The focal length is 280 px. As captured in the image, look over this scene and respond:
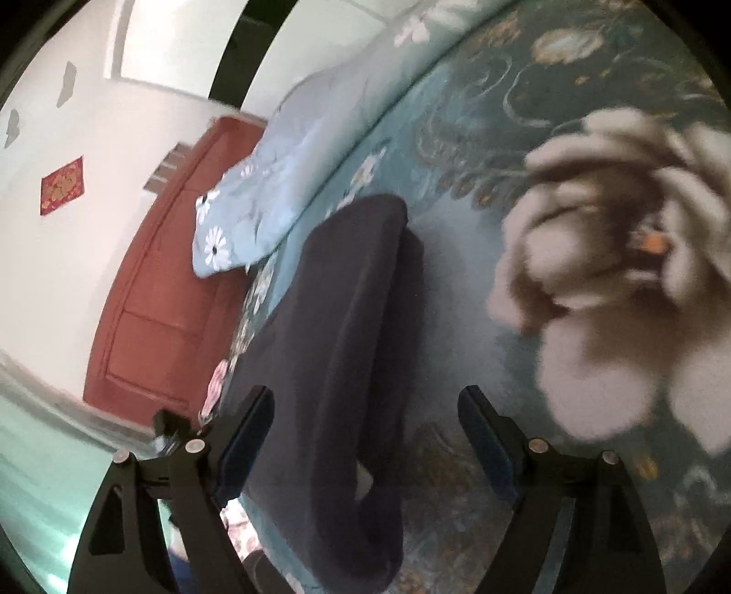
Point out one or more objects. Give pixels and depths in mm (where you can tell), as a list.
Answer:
- light blue flowered quilt (293,165)
- red-brown wooden door (156,293): 902 mm

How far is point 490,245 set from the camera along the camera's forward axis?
0.439ft

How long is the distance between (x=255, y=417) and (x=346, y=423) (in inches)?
2.75

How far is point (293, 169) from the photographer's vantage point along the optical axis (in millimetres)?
669

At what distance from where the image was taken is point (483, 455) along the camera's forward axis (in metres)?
0.081

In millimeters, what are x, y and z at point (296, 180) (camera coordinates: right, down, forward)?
(-156, -311, 586)

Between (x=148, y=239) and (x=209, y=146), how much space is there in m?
0.657

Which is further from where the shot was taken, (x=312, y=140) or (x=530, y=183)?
(x=312, y=140)

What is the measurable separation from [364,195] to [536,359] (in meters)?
0.295

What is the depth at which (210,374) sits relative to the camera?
0.965 meters

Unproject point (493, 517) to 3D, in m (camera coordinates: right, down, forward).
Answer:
(0.060, 0.093, 0.094)

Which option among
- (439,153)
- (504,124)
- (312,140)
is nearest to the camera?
(504,124)

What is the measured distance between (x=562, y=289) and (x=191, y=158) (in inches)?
64.72

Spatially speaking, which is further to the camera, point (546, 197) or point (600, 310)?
point (546, 197)

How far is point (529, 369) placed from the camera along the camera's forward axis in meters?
0.103

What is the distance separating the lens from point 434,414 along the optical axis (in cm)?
14.7

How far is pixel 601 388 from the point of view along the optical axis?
0.224 feet

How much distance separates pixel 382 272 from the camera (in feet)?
0.597
